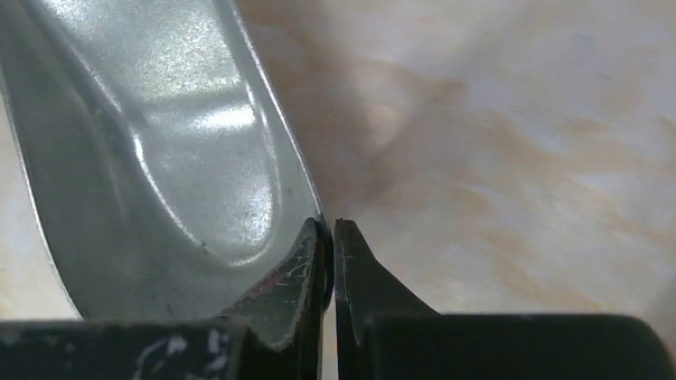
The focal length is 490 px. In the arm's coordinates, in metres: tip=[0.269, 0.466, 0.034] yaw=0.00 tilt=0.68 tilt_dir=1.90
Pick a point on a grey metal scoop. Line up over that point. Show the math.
Grey metal scoop: at (175, 197)
Going straight down, the gripper lands at: (347, 213)
Error right in the image ≈ -0.053 m
Error up in the image ≈ 0.007 m
Image right, in the arm's axes = (cos(yaw), sin(yaw)) = (cos(0.00), sin(0.00)) = (1.000, 0.000)
Image up, in the arm's axes = (-sin(yaw), cos(yaw)) = (0.000, 1.000)
Move = error right × image right + error up × image up = -0.053 × (1.000, 0.000) + 0.007 × (0.000, 1.000) = (-0.053, 0.007) m
Goal = tip + move = (0.269, 0.466) + (-0.053, 0.007) = (0.216, 0.473) m
Length of the move = √((-0.053)² + 0.007²) = 0.053 m
Lined up before the move (within 0.02 m)? 0.053 ≥ 0.02, so no
